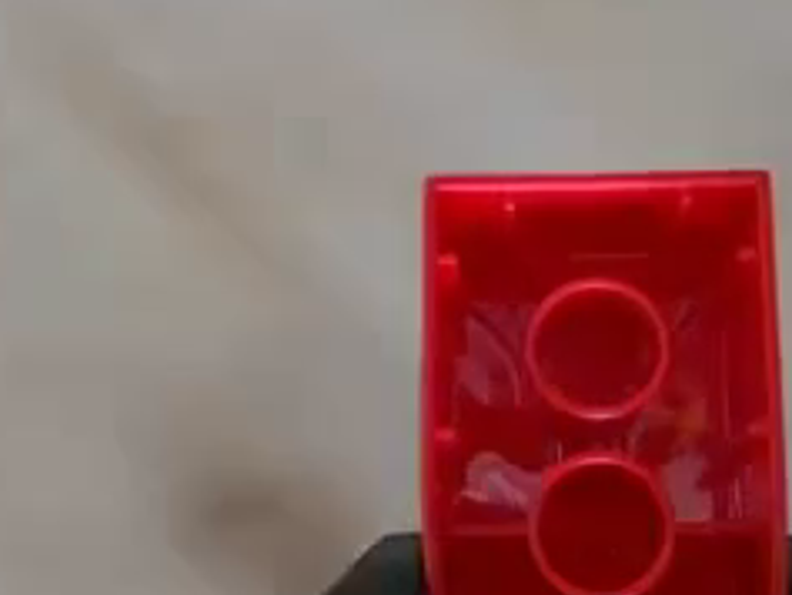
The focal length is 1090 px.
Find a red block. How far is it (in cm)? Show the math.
Location: (603, 402)
Endpoints: (429, 546), (783, 546)
Size in the image = 783 - 429 = 354 px
True size ≈ 3.0 cm
Depth = focal length × true size / size in the image = 1090 × 3.0 / 354 = 9.2 cm
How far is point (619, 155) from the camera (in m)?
0.138
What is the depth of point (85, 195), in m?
0.144
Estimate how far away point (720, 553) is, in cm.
9.1
